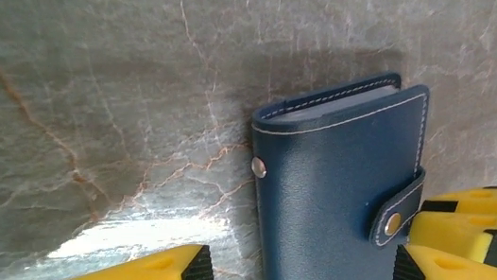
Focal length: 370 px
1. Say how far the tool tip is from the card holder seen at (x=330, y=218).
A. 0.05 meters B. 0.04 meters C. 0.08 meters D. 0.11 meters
B
